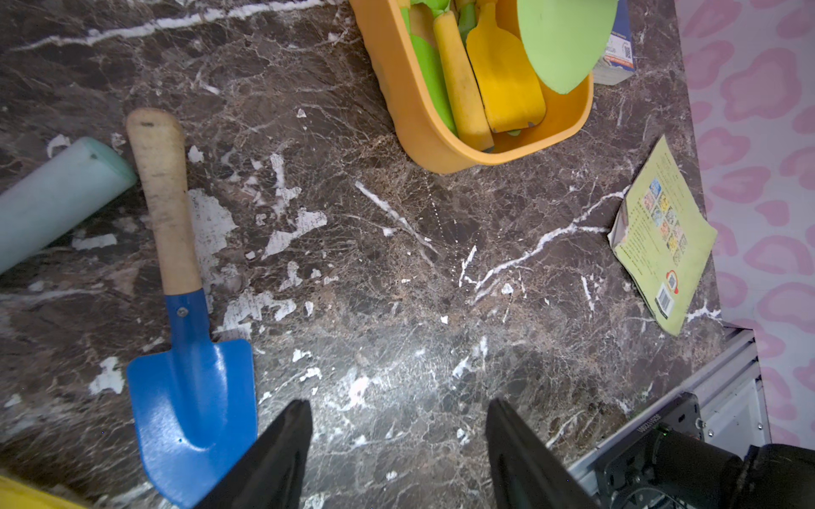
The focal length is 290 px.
> What is the separation between the fingertips and the storage box @ (439, 152)?
Roughly 0.150 meters.
> What's the z-distance of the blue shovel @ (193, 384) from the camera?
Maybe 0.164 meters.
> Does the blue shovel @ (193, 384) lie left or right of the jaws?
Left, I think.
